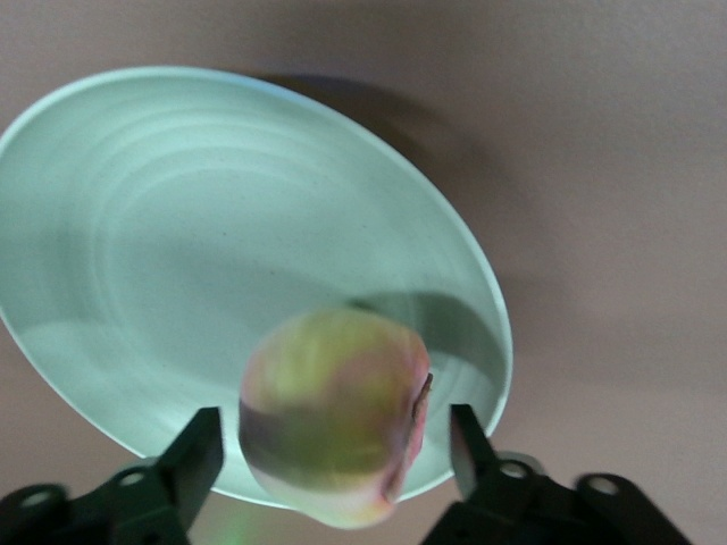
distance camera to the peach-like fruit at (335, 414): 0.134 m
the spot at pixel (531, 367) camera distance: 0.194 m
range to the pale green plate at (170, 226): 0.186 m
